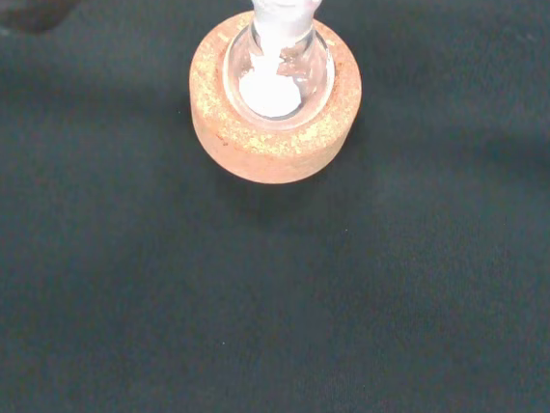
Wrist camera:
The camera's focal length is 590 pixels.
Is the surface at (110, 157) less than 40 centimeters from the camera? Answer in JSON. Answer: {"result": true}
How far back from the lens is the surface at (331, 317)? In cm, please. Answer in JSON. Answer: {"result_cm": 26.3}
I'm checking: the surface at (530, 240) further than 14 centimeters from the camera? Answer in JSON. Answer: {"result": true}
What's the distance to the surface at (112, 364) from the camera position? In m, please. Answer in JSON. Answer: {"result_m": 0.246}
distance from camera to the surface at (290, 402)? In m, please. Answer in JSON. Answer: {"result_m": 0.248}
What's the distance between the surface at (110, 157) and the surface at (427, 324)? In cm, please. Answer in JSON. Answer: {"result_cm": 16.5}
